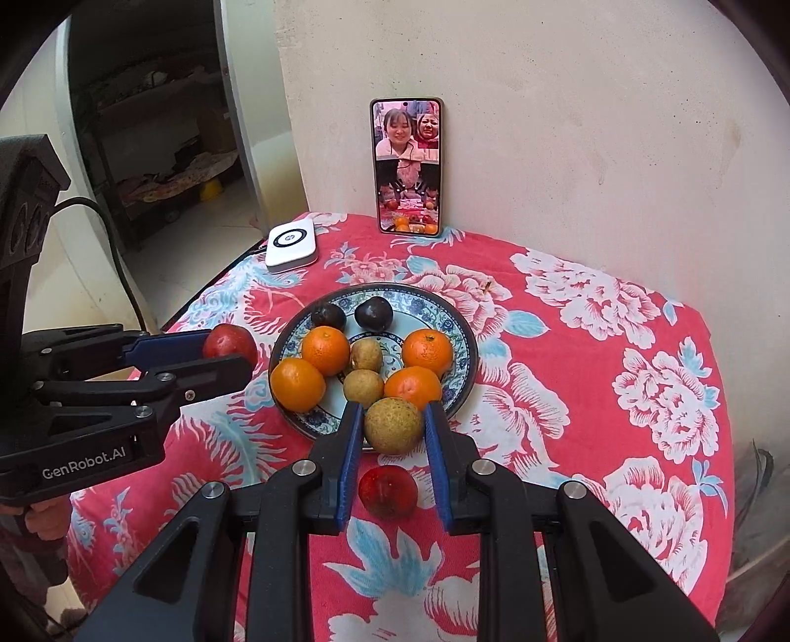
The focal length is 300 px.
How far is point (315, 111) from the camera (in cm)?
29.5
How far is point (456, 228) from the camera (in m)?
0.338
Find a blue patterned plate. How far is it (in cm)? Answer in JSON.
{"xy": [418, 308], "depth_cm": 25.0}
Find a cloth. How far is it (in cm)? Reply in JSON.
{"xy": [599, 384], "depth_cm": 19.2}
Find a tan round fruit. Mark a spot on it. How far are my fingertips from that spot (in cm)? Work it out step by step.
Where the fingertips would meet: at (398, 416), depth: about 12.9 cm
Tan round fruit: at (393, 422), depth: about 11.1 cm
Ahead = object depth - fingertip depth = 11.1 - 12.9 = -1.8 cm
Right of the fingertips: about -0.2 cm
Down from the fingertips: about -0.3 cm
Straight-line distance = sqrt(ahead^2 + right^2 + down^2) = sqrt((-1.8)^2 + (-0.2)^2 + (-0.3)^2) = 1.8 cm
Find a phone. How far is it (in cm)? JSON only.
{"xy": [404, 126], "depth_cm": 25.9}
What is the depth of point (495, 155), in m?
0.258
